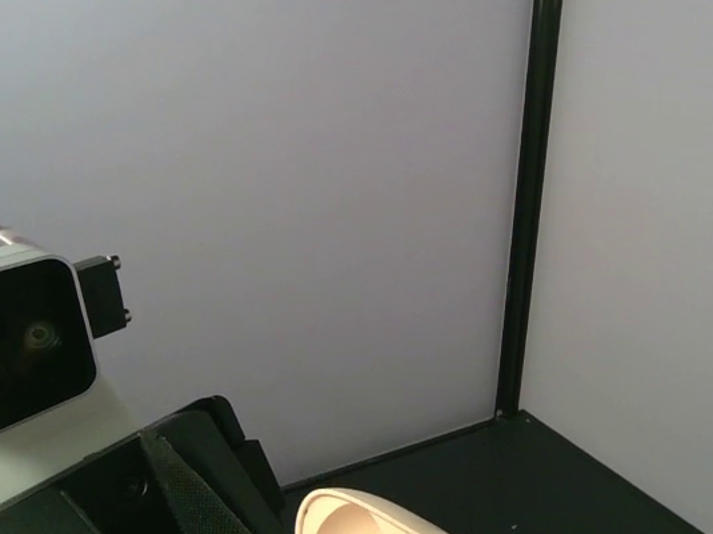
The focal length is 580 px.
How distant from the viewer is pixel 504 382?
961 mm

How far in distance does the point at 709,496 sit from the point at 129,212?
0.75 m

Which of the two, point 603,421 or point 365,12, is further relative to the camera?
point 603,421

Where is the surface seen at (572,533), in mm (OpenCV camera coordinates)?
(262, 323, 675)

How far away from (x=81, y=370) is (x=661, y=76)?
70.9 cm

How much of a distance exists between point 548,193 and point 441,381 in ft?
1.09

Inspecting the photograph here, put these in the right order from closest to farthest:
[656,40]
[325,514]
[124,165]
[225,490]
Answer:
[325,514] < [225,490] < [124,165] < [656,40]

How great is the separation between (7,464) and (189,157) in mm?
539

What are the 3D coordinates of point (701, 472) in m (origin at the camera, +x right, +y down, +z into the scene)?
(0.421, 0.250, 0.669)

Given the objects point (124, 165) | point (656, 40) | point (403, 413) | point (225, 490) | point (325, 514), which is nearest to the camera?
point (325, 514)

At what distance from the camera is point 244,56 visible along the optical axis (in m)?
0.65

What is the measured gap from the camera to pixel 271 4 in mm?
646

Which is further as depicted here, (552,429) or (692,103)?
(552,429)

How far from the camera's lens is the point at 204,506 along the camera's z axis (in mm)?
146

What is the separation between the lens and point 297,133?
697 mm

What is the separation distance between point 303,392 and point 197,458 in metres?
0.65

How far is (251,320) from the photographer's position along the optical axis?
0.73 metres

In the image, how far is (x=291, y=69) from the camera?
2.212 ft

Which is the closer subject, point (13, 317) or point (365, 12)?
point (13, 317)

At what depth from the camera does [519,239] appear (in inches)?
35.17

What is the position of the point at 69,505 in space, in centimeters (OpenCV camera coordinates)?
(-6.6, 5.5, 13.4)

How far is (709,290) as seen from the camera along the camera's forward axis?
638mm

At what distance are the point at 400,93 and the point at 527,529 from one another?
0.57 meters
